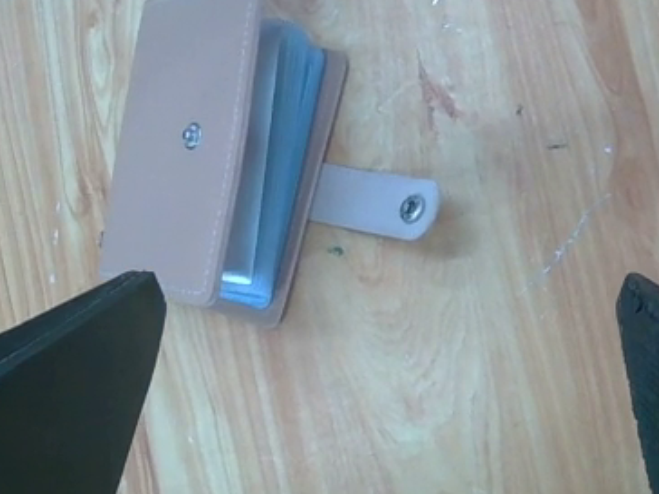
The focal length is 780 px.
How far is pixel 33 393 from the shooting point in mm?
108

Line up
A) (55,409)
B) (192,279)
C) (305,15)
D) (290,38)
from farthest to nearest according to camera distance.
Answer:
1. (305,15)
2. (290,38)
3. (192,279)
4. (55,409)

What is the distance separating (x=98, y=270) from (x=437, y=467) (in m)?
0.139

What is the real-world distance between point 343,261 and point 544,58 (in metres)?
0.103

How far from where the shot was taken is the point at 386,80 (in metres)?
0.283

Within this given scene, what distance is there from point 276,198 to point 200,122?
4.0 centimetres

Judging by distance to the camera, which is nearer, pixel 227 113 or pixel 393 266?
pixel 227 113

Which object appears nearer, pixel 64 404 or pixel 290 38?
pixel 64 404

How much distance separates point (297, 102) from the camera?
277 mm

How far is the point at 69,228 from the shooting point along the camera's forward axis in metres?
0.319

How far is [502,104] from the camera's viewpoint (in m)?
0.271

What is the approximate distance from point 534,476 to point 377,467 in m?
0.055

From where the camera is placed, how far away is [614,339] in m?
0.259

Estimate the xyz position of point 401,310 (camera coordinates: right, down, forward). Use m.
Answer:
(0.026, 0.022, 0.281)

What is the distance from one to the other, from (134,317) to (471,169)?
0.161 metres

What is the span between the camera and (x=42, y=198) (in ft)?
1.057

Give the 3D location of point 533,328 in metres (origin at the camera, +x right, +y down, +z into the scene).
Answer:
(0.071, 0.028, 0.267)

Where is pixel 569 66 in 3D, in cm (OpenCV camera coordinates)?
(8.5, -6.4, 26.4)

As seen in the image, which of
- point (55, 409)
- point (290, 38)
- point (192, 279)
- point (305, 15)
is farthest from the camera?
point (305, 15)

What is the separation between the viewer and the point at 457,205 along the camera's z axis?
27.5cm

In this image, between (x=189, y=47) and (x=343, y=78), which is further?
(x=343, y=78)

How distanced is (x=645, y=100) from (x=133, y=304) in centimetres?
19.3

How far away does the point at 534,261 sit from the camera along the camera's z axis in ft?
0.876
